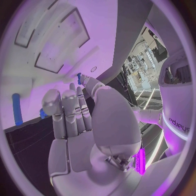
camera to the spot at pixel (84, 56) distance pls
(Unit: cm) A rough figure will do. Depth: 10 centimetres.
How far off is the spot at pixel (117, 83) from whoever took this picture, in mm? Close to 668 millimetres.
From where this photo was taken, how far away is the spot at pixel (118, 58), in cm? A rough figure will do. 22 centimetres from the camera.
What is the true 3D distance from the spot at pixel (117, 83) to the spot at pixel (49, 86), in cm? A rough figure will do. It's about 70 centimetres.
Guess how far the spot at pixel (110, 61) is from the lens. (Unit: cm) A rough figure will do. Roughly 20 centimetres from the viewpoint.
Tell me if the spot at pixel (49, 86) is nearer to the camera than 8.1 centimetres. nope
